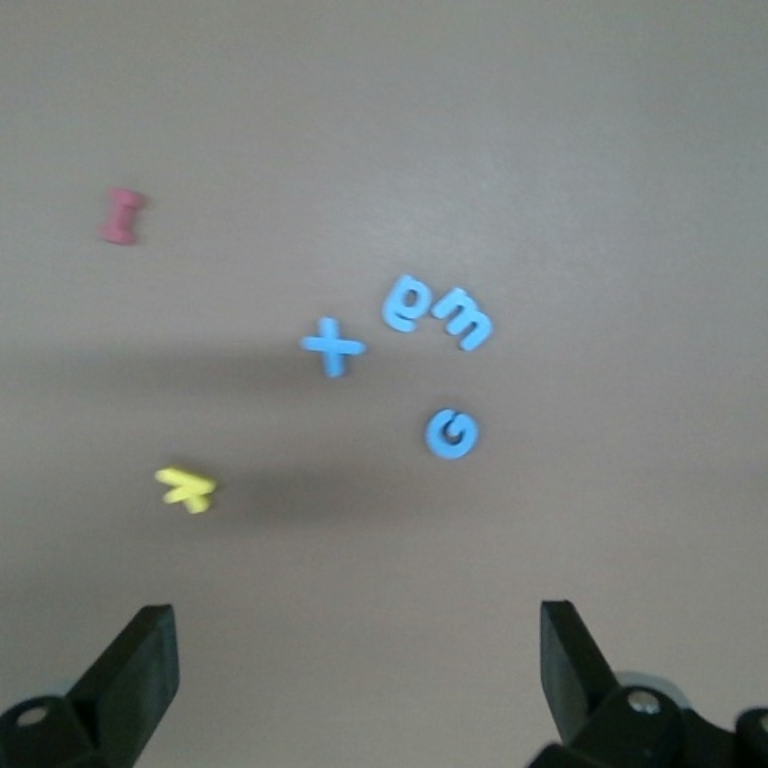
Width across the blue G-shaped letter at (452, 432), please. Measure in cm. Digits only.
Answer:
3.5
